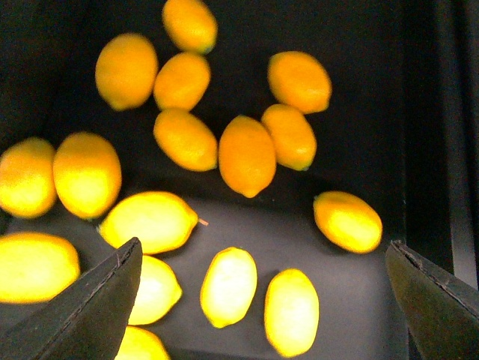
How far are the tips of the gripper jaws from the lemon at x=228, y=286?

Looks like 7.4 inches.

